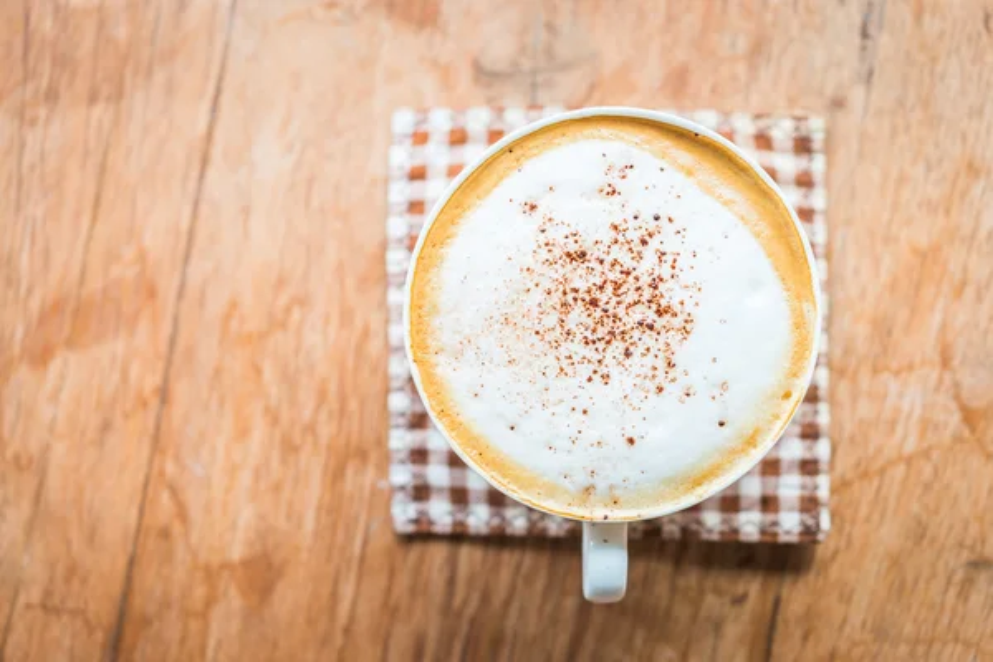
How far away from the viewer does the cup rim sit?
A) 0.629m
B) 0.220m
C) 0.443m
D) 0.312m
D
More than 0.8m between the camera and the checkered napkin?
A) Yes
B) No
B
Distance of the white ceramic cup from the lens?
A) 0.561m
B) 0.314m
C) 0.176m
B
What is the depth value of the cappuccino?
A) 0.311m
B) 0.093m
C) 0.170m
A
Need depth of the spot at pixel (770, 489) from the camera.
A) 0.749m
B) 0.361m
B
